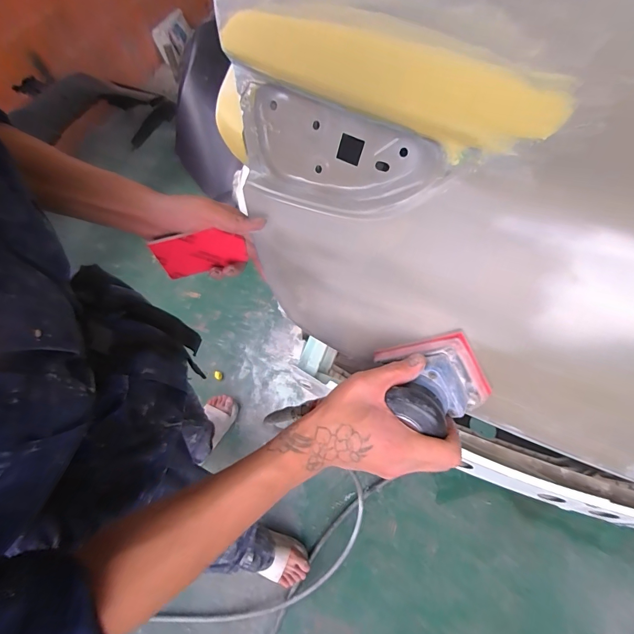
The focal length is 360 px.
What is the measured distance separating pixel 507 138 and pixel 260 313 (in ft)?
4.249

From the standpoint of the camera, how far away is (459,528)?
1129 mm

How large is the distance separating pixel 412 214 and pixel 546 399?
0.219 metres

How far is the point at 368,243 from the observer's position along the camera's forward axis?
1.179 feet

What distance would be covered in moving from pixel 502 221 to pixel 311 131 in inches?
8.42

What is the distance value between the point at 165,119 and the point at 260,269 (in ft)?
6.294

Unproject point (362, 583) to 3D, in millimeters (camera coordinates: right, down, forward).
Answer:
(133, 794, 1066)

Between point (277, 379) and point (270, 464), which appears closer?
point (270, 464)

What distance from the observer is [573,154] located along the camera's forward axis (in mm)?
260

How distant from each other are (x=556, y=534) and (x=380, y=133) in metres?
1.319

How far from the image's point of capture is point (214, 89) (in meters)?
1.543

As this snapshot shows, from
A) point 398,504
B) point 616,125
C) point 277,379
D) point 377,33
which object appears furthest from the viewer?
point 277,379

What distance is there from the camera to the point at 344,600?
3.446 ft

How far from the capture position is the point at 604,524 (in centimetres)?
110.4

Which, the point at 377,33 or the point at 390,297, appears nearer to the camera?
the point at 377,33

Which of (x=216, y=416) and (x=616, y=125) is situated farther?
(x=216, y=416)

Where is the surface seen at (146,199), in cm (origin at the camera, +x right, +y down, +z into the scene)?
(-17.8, -12.2, 37.2)

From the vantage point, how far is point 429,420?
0.305 metres

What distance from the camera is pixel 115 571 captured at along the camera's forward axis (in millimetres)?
263

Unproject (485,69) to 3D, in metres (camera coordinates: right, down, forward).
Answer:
(0.113, -0.167, 0.248)

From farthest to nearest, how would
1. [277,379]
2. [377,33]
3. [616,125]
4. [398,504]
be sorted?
1. [277,379]
2. [398,504]
3. [377,33]
4. [616,125]

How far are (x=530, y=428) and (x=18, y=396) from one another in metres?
0.430

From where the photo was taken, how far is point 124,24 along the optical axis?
1893 mm
